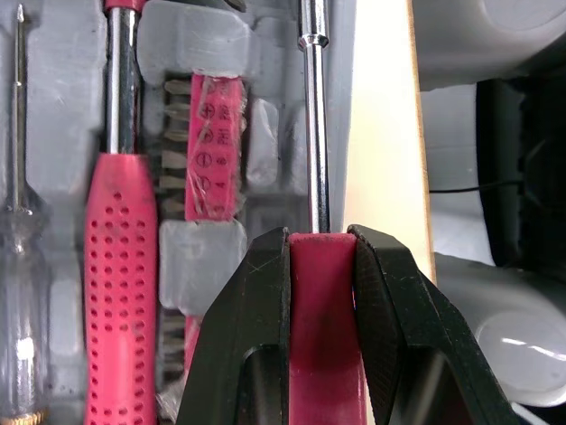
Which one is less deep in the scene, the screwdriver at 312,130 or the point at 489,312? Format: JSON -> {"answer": "screwdriver at 312,130"}
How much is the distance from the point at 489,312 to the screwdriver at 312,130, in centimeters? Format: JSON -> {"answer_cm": 22.1}
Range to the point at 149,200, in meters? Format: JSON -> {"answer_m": 0.113}
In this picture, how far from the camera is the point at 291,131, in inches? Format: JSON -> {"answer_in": 4.8}
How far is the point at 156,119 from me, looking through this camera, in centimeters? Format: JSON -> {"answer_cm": 11.4}
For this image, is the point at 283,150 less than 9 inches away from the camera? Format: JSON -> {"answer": true}
